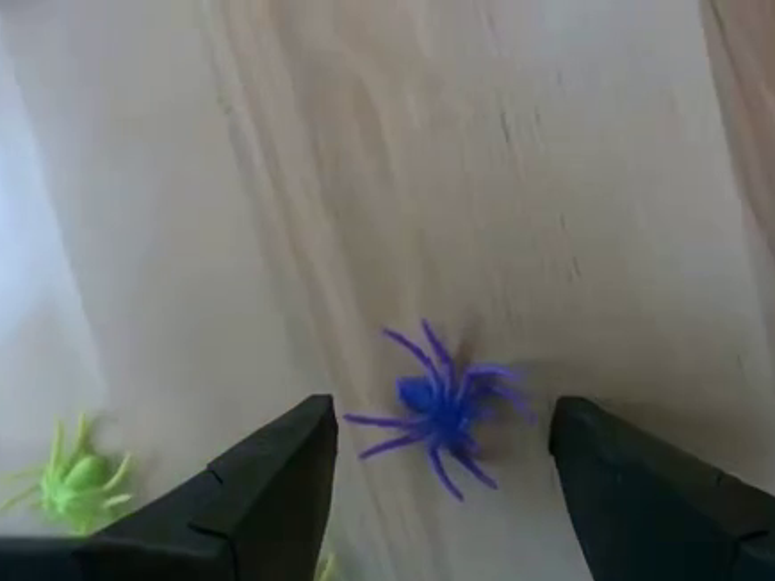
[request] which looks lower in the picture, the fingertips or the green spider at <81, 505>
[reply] The green spider at <81, 505>.
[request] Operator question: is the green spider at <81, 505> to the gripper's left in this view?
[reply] Yes.
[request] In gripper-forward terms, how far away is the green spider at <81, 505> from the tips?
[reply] 14 millimeters.
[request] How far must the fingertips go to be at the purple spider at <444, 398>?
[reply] 6 millimeters.
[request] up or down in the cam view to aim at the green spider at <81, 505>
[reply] Down.
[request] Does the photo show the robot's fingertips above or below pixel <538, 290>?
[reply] Below.
